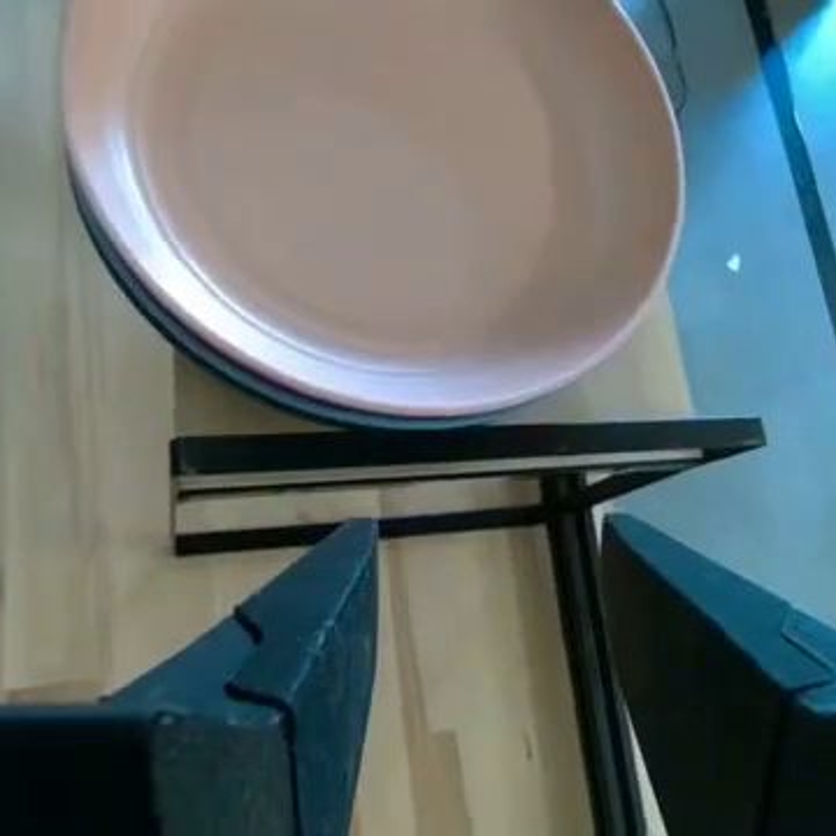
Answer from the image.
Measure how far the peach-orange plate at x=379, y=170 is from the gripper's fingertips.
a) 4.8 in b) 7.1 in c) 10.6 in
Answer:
b
